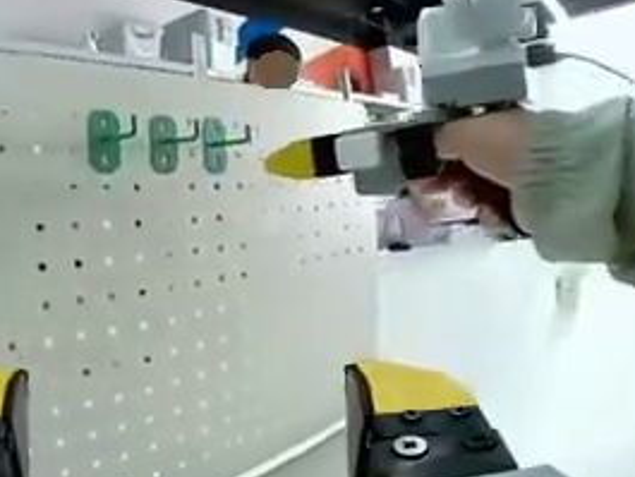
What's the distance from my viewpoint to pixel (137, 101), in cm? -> Around 34.3 cm.
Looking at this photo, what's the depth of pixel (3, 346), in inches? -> Around 10.6 in.
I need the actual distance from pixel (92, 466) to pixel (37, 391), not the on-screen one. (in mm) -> It's about 77 mm.
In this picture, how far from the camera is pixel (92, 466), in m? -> Around 0.321 m.
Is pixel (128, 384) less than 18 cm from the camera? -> no
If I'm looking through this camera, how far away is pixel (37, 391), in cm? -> Around 28.9 cm.
